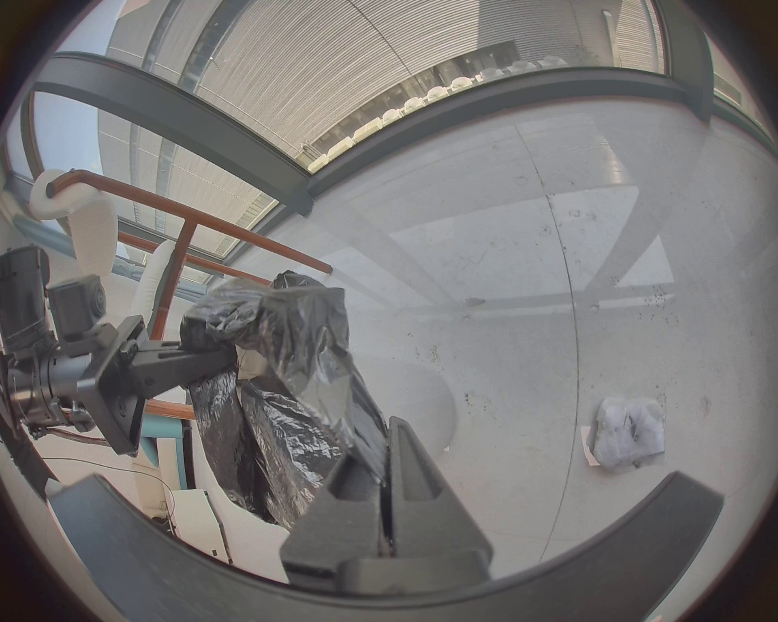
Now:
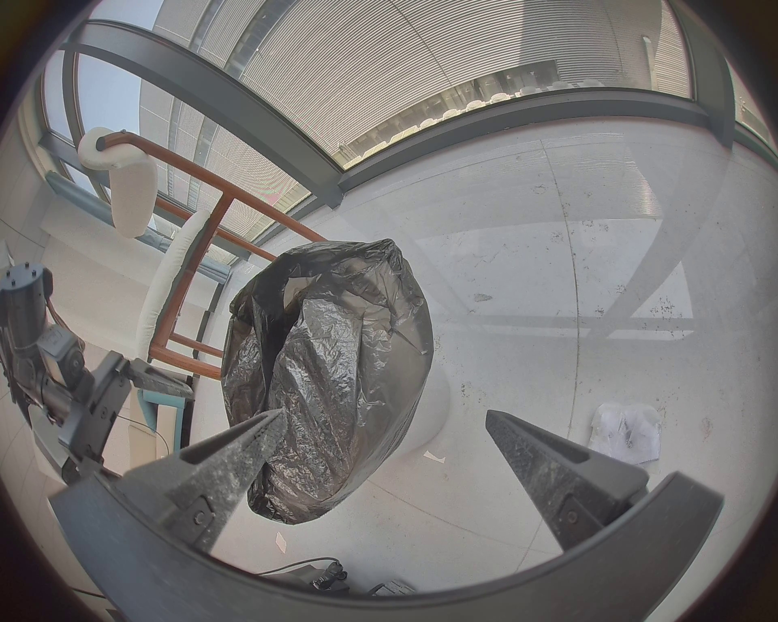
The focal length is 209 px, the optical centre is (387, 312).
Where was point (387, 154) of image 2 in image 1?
[355, 154]
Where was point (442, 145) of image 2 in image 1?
[412, 139]
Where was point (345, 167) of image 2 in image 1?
[312, 169]
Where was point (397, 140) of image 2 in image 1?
[362, 137]
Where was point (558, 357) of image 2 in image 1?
[558, 356]
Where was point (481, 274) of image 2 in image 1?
[470, 277]
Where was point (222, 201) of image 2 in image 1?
[186, 228]
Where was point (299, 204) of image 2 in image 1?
[268, 214]
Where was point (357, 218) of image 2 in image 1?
[331, 224]
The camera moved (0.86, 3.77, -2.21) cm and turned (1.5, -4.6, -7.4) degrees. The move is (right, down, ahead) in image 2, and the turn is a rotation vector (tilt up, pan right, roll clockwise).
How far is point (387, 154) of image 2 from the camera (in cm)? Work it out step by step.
Match in image 1: (355, 154)
Lens distortion: too large to triangulate
Depth ≈ 64.9 cm
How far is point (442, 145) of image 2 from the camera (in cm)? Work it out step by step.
Match in image 1: (412, 139)
Lens distortion: too large to triangulate
Depth ≈ 54.5 cm
